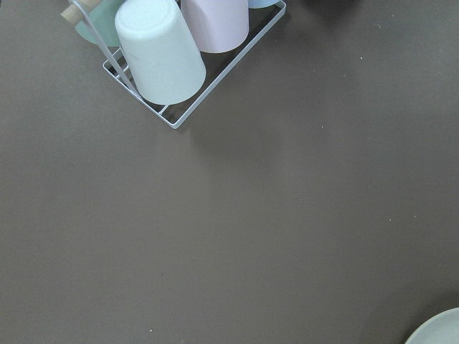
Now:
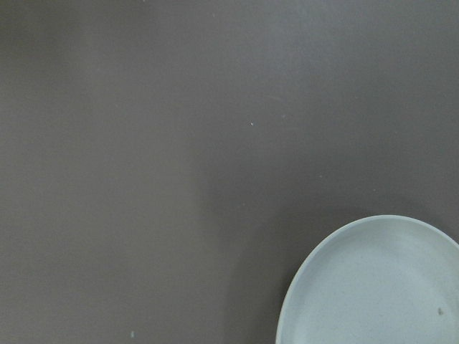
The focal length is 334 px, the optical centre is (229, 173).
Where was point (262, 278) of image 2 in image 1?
[385, 329]
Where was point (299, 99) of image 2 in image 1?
[429, 204]
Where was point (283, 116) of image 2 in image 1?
[414, 216]
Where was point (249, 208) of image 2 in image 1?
[381, 279]
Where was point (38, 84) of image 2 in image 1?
[257, 182]
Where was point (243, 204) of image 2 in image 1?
[377, 276]
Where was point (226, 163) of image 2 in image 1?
[368, 245]
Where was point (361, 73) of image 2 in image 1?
out of view
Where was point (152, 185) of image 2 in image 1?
[317, 253]
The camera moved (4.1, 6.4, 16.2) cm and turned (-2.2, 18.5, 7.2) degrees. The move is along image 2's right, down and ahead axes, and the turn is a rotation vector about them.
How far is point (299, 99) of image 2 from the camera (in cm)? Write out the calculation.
Match in image 1: (429, 204)
Lens distortion: small
Corrected for the turn = (429, 204) rotated by (2.2, -18.5, -7.2) degrees = (304, 172)
Disparity in y = 172 − 99 = 73 px
Pixels from centre = 172 − 173 = -1 px
Depth = (focal length × move down − pixels from centre × move ahead) ÷ disparity = (334 × 6.4 − (-1) × 16.2) ÷ 73 = (2137.6 − (-16.2)) ÷ 73 = 2153.8 ÷ 73 = 29.5 cm
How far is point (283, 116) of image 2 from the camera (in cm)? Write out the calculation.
Match in image 1: (414, 216)
Lens distortion: small
Corrected for the turn = (414, 216) rotated by (2.2, -18.5, -7.2) degrees = (293, 184)
Disparity in y = 184 − 116 = 68 px
Pixels from centre = 184 − 173 = 11 px
Depth = (focal length × move down − pixels from centre × move ahead) ÷ disparity = (334 × 6.4 − 11 × 16.2) ÷ 68 = (2137.6 − 178.2) ÷ 68 = 1959.4 ÷ 68 = 28.8 cm
